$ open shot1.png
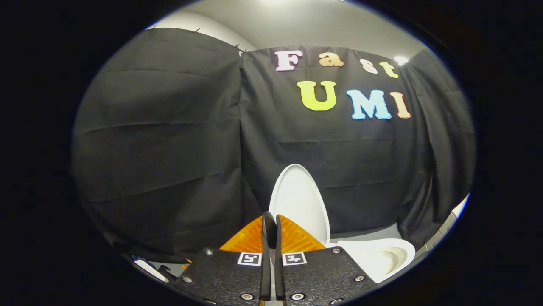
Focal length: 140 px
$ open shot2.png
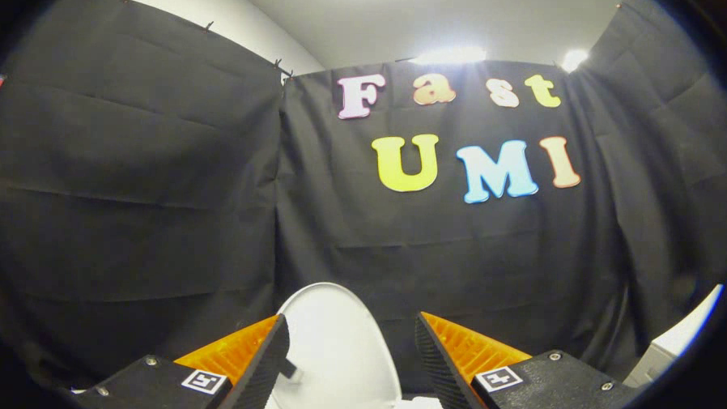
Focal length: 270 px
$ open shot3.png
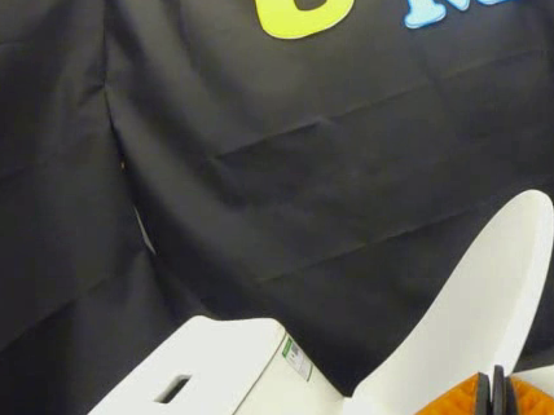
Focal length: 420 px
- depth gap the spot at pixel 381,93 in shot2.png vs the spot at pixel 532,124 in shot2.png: 26.3 cm.
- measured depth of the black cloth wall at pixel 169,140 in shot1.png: 56.8 cm.
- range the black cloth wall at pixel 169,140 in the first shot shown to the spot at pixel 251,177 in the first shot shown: 67.7 cm.
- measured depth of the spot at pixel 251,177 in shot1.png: 107.0 cm.
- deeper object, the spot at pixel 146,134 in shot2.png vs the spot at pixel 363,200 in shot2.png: The spot at pixel 363,200 in shot2.png.
